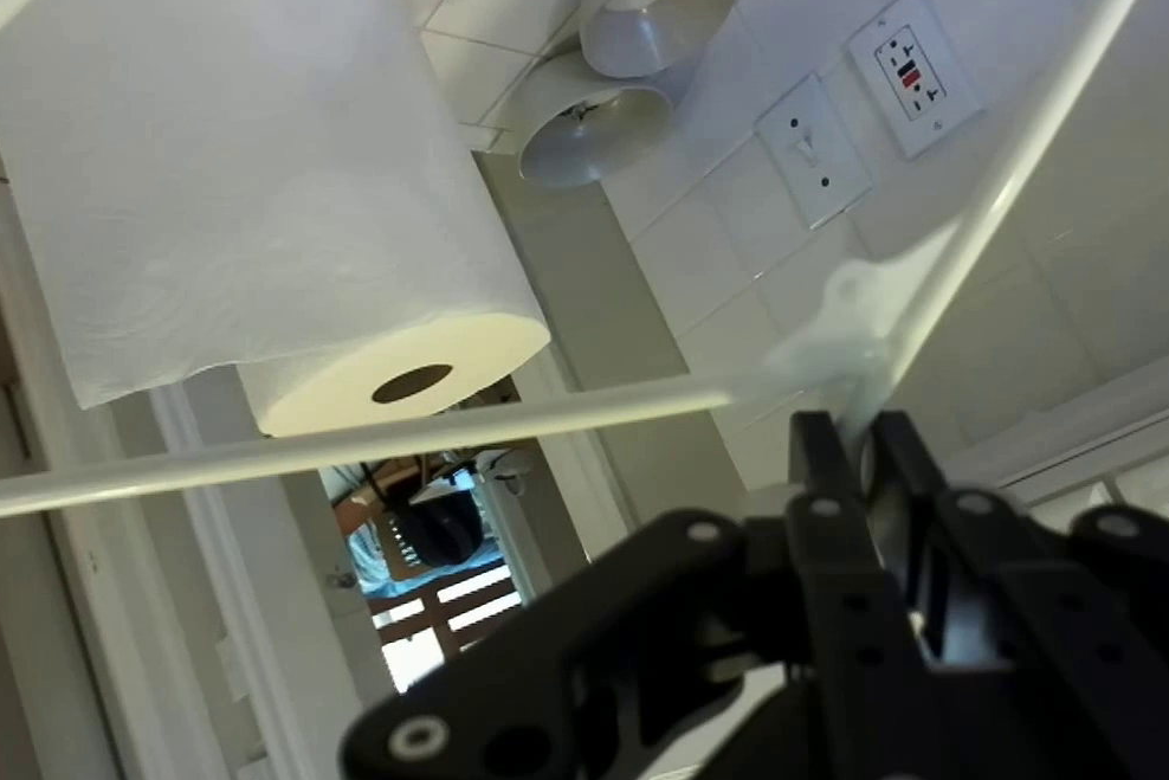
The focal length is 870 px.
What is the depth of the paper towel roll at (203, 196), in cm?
42.4
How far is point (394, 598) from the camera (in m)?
4.790
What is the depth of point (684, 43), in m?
0.696
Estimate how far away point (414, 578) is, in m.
4.267
